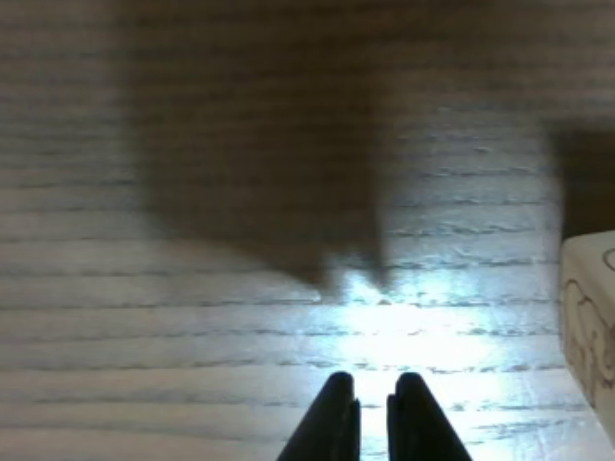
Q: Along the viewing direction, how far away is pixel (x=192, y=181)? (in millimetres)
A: It's roughly 106 mm from the lens.
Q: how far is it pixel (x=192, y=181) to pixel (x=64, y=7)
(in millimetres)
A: Somewhere around 34 mm.
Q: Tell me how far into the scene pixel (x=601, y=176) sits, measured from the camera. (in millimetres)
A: I'd say 100 mm.
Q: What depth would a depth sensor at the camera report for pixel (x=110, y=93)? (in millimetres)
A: Approximately 100 mm.
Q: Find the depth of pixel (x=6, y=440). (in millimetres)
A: The depth is 131 mm.
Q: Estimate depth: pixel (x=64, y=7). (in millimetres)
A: Roughly 95 mm.
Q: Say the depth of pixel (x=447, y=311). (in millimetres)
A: That's 113 mm.
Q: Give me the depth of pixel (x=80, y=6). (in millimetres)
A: 95 mm.
